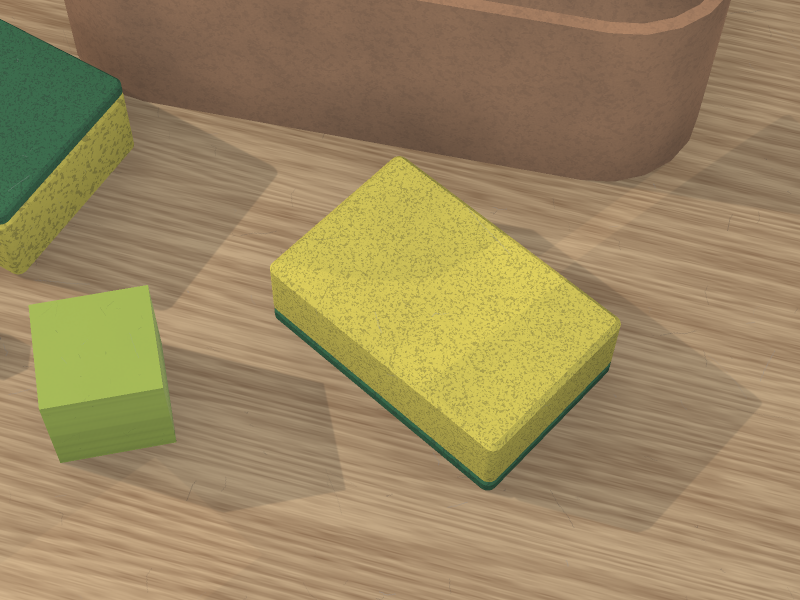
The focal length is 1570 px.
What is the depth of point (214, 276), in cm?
58.3
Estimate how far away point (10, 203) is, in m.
0.550
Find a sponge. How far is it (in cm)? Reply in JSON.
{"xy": [444, 320], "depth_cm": 53.5}
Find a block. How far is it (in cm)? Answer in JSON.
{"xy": [101, 374], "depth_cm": 51.5}
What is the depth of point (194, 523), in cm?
53.1
